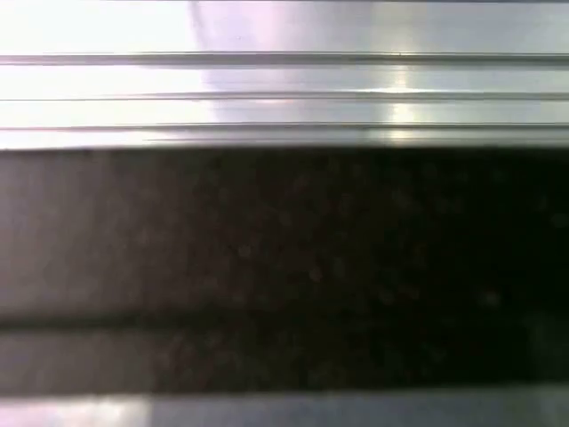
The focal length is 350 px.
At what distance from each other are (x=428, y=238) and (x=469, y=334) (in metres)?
0.049

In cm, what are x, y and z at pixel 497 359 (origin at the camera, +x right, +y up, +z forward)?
(10.0, -6.7, 16.4)

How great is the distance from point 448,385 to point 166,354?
0.131m

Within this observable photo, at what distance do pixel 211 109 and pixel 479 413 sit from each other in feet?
0.655

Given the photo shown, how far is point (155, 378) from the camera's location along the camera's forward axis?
0.517 ft

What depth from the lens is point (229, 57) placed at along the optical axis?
19.1 centimetres

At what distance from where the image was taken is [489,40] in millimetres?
194

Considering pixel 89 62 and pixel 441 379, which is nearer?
pixel 441 379

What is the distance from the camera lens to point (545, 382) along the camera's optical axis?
0.163 m

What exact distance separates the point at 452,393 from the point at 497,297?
0.050 metres

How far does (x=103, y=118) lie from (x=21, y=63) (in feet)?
0.178

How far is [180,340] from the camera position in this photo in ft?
0.522

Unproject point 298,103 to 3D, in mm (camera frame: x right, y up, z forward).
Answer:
(7, 62, 191)

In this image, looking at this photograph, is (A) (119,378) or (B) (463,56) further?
(B) (463,56)

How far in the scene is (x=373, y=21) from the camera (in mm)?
193

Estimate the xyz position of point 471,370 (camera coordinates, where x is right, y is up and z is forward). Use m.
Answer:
(0.088, -0.072, 0.164)

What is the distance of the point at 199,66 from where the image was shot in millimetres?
190

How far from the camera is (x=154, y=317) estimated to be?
0.526 feet

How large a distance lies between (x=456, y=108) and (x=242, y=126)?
118 millimetres

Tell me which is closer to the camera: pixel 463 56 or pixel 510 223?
pixel 510 223

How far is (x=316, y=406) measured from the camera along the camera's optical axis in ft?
0.512
